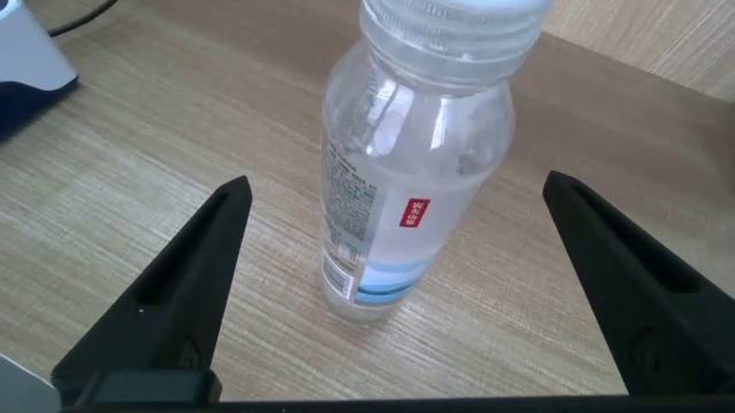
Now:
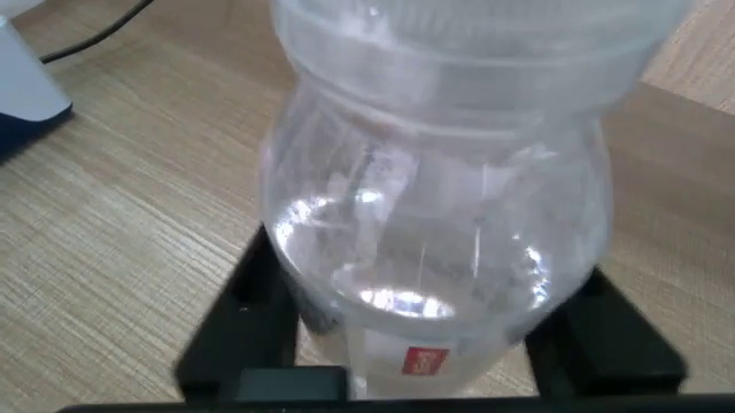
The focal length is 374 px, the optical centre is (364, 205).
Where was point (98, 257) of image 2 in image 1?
[117, 203]
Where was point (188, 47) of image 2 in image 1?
[177, 23]
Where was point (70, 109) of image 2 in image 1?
[76, 80]
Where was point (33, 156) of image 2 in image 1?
[49, 121]
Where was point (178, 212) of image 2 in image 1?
[181, 166]
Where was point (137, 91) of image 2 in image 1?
[134, 63]
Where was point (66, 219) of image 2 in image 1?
[85, 173]
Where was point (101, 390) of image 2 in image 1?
hidden
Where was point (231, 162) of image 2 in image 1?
[223, 124]
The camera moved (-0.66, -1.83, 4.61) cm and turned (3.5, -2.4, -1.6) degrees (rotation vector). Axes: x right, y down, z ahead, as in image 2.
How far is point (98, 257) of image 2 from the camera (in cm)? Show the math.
Same point in image 1: (117, 203)
Lens distortion: small
With the camera's turn undone = (117, 203) rotated by (-3.5, 2.4, 1.6) degrees = (139, 219)
Parallax in x = 139 − 98 = 41 px
Pixels from centre = 139 − 364 = -225 px
Depth = (focal length × move right − pixels from centre × move ahead) ÷ parallax = (374 × (-0.66) − (-225) × 4.61) ÷ 41 = (-246.84 − (-1037.25)) ÷ 41 = 790.41 ÷ 41 = 19.3 cm
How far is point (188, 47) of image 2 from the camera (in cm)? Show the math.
Same point in image 1: (177, 23)
Lens distortion: small
With the camera's turn undone = (177, 23) rotated by (-3.5, 2.4, 1.6) degrees = (205, 49)
Parallax in x = 205 − 188 = 17 px
Pixels from centre = 205 − 364 = -159 px
Depth = (focal length × move right − pixels from centre × move ahead) ÷ parallax = (374 × (-0.66) − (-159) × 4.61) ÷ 17 = (-246.84 − (-732.99)) ÷ 17 = 486.15 ÷ 17 = 28.6 cm
